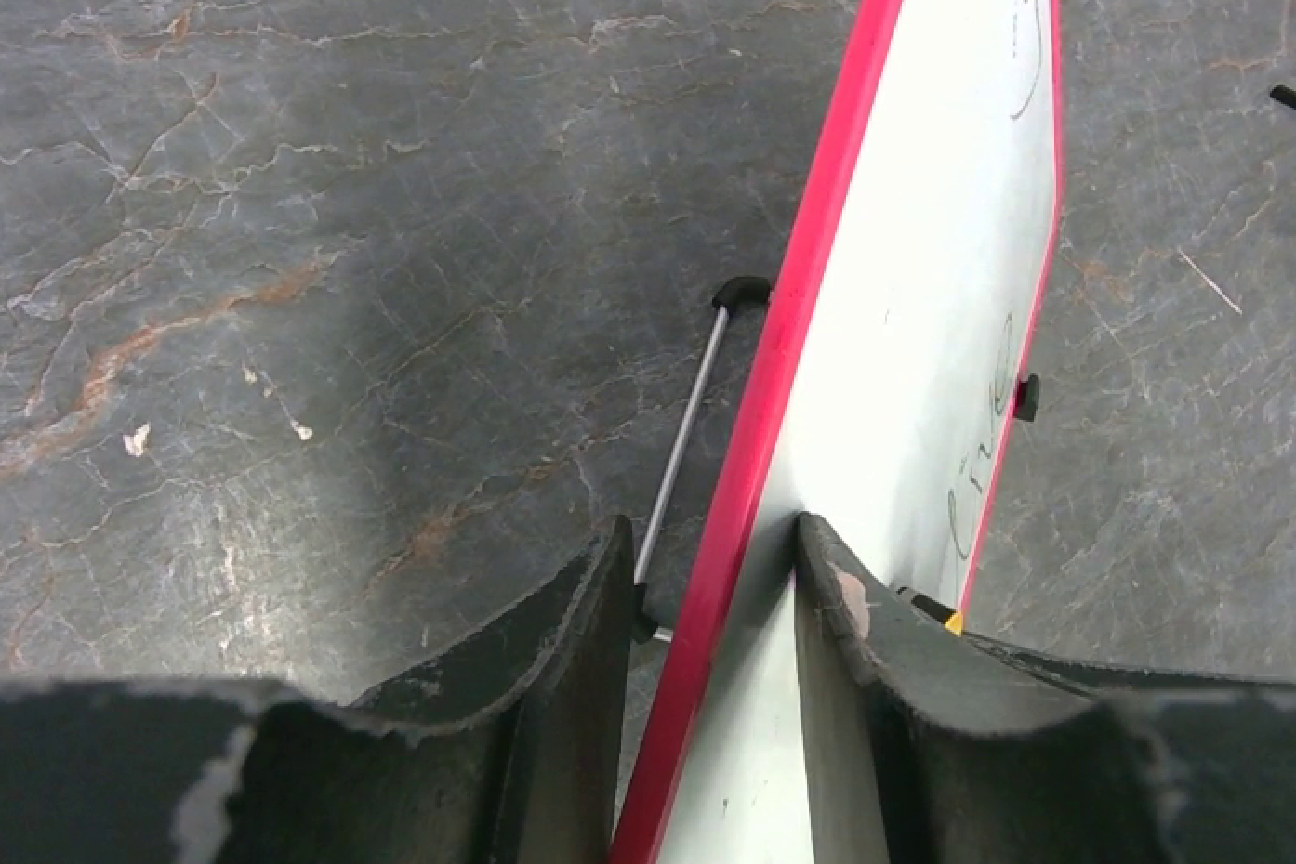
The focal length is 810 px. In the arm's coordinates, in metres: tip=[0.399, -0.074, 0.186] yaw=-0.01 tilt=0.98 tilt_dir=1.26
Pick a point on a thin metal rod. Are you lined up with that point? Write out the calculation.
Thin metal rod: at (722, 318)
Going straight down, the gripper lands at: (710, 531)
Offset right in the image ~ 0.079 m
Offset up in the image ~ 0.074 m
Image right, in the arm's axes = (cos(yaw), sin(yaw)) = (cos(-0.01), sin(-0.01)) = (1.000, -0.010)
Image up, in the arm's axes = (-sin(yaw), cos(yaw)) = (0.010, 1.000)
Move = offset right * image right + offset up * image up = 0.079 * (1.000, -0.010) + 0.074 * (0.010, 1.000) = (0.080, 0.073) m
New position = tip + move = (0.399, -0.074) + (0.080, 0.073) = (0.479, -0.001) m
Distance to move = sqrt(0.080**2 + 0.073**2) = 0.108 m
Lined up (within 0.02 m)? 0.108 >= 0.02, so no
